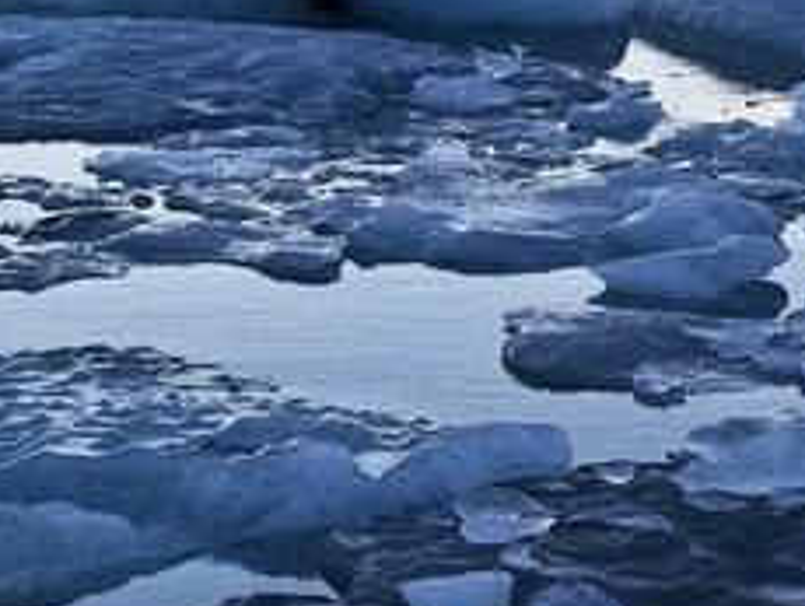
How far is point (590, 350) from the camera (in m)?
3.29
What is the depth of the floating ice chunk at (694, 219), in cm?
379.5
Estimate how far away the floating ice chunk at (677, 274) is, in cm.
359.6
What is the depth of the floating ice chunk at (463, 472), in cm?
285.4
